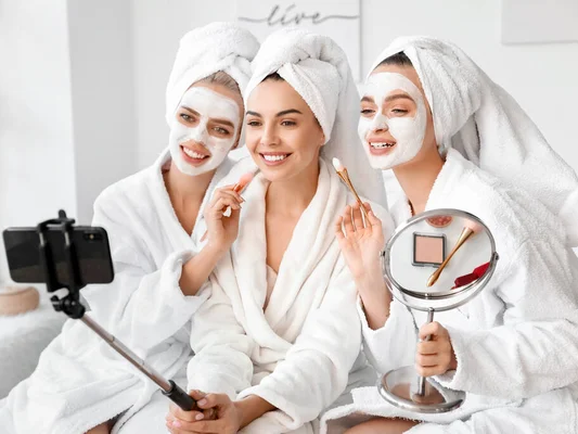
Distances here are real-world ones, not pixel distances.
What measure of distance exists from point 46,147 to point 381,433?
157 centimetres

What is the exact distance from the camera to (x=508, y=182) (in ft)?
4.03

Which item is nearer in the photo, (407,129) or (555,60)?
(407,129)

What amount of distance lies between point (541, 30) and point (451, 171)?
154 centimetres

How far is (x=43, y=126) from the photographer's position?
2.29 m

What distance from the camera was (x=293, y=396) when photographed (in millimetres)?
1195

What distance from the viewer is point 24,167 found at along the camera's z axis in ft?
7.60

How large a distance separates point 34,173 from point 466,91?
1569mm

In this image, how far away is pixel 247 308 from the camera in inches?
52.8

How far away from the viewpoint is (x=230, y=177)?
1.47 meters

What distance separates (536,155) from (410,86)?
248 mm

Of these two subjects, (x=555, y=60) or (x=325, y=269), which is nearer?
(x=325, y=269)

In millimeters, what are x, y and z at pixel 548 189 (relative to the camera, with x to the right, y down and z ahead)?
(437, -47, 1217)

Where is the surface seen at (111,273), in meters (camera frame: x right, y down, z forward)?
(-0.20, 0.06, 0.80)

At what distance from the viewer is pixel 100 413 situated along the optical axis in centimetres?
127

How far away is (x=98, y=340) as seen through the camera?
1.49m

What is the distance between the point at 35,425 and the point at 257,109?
68 centimetres

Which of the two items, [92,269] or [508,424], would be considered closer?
[92,269]

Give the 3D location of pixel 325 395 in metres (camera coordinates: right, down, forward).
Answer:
(0.06, 0.31, 1.25)

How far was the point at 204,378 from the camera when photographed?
1235 mm

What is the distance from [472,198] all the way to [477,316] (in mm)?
197

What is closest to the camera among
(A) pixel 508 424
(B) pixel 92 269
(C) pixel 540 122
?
(B) pixel 92 269

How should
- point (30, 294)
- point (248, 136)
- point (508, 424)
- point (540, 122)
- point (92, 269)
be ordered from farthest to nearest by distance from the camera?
point (540, 122) → point (30, 294) → point (248, 136) → point (508, 424) → point (92, 269)
